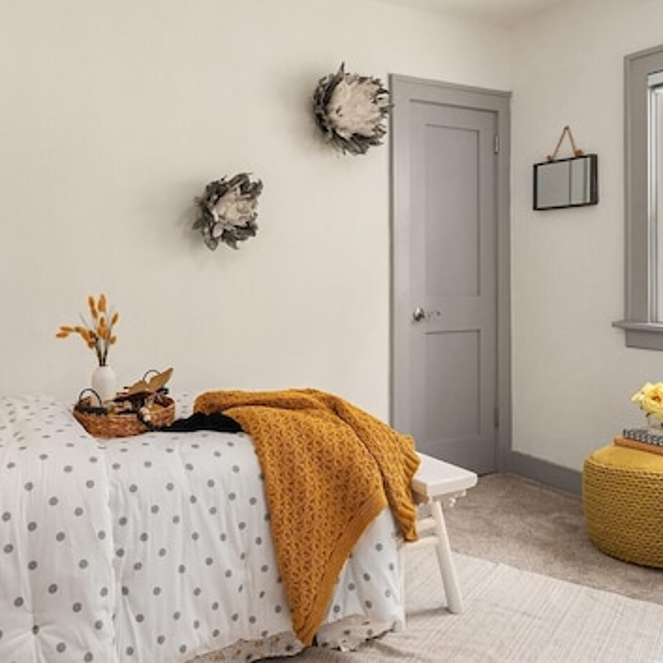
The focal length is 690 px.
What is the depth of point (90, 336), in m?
2.47
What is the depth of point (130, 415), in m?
2.25
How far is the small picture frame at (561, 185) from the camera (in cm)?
359.8
